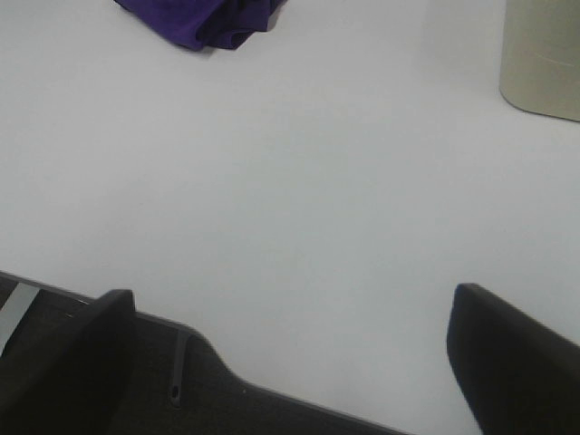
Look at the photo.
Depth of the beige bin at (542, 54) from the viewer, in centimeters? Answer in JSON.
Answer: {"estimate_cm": 40.2}
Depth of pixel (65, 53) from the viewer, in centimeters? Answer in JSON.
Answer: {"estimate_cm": 51.6}
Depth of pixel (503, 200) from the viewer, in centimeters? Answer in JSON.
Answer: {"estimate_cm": 40.2}
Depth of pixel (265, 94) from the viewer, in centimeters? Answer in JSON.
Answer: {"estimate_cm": 47.7}
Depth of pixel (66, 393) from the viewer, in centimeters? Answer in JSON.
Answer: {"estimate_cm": 8.6}
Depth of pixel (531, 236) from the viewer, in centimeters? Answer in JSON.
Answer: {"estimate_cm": 38.2}
